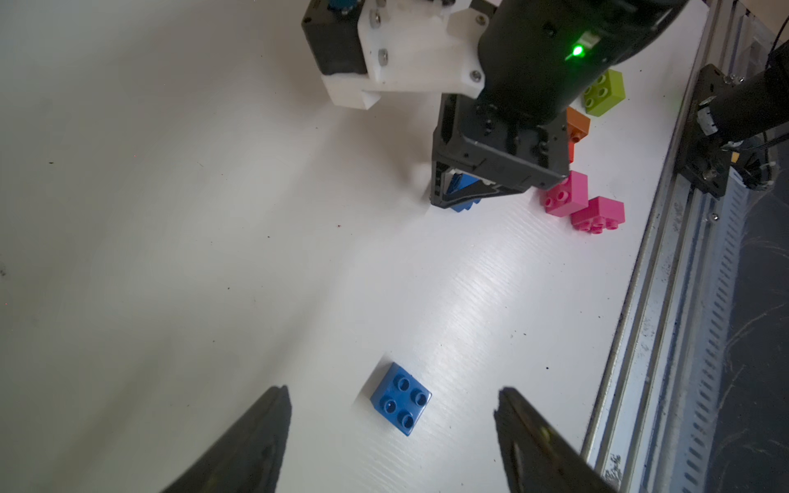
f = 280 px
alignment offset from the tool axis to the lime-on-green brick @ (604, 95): Right by 0.236m, up by 0.090m.
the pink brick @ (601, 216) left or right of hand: Right.
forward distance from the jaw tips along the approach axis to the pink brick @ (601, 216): 0.185m.
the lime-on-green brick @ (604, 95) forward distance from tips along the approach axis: 0.281m.
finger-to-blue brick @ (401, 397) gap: 0.117m.
